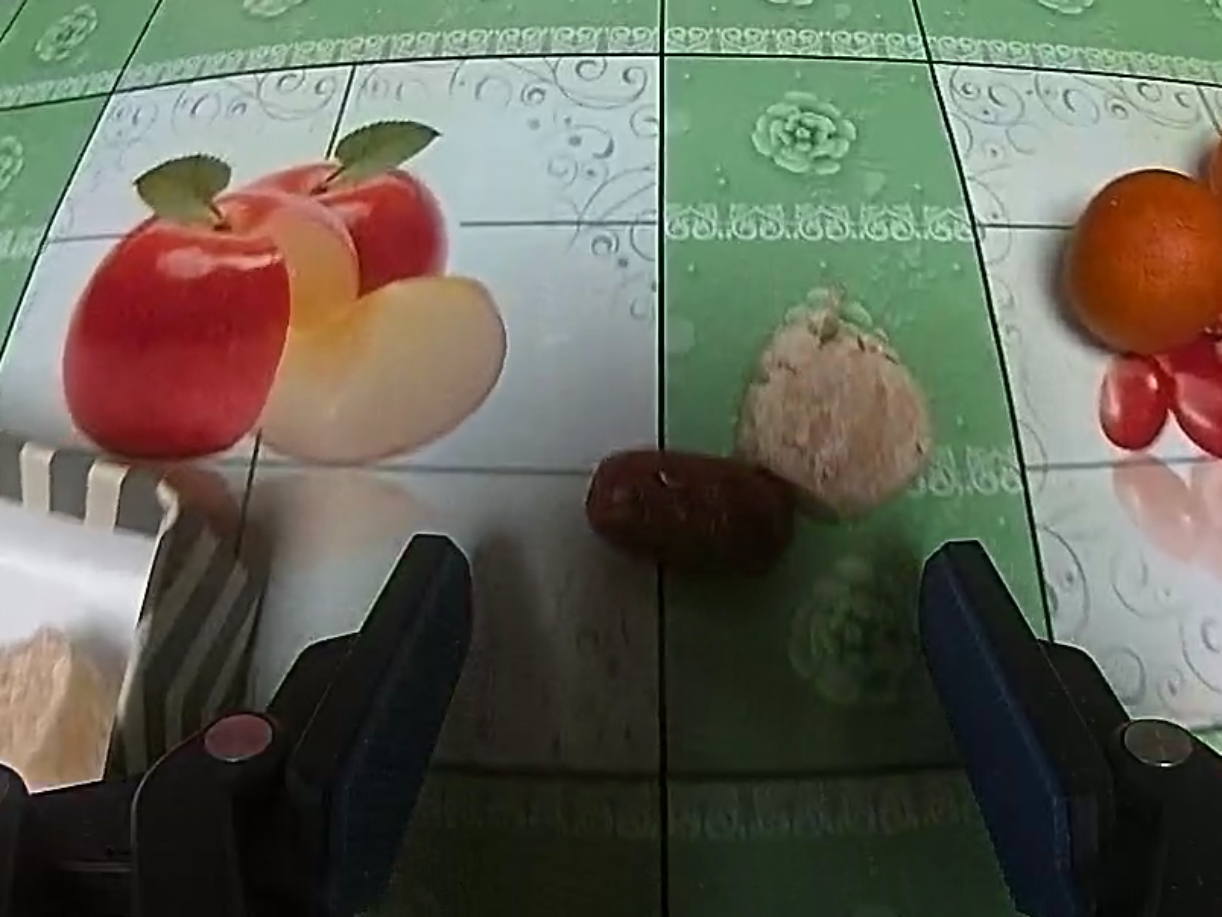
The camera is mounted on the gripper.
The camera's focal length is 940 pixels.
Which direction, left or right, is a sideways-moving arm going if it passes over the smooth orange @ column 1155, row 239 before the dark red wrinkled date @ column 690, row 513?

left

Suppose a fan blew on the smooth orange @ column 1155, row 239 from the side that faces away from the centre of the picture. Which way would it get pushed, left or right?

left

